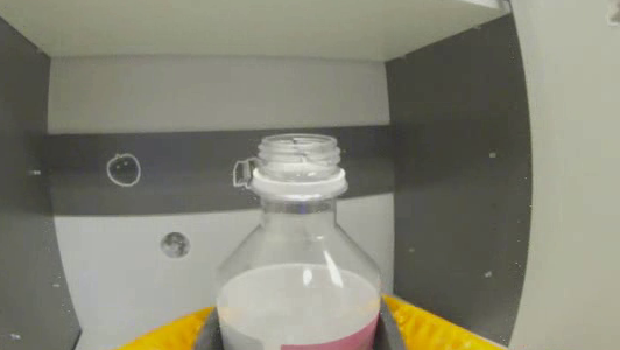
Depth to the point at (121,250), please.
44.9 cm
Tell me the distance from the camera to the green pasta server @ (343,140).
I don't see a green pasta server.
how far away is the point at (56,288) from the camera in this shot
37.4 cm
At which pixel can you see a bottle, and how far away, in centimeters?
(298,321), 11.4 cm
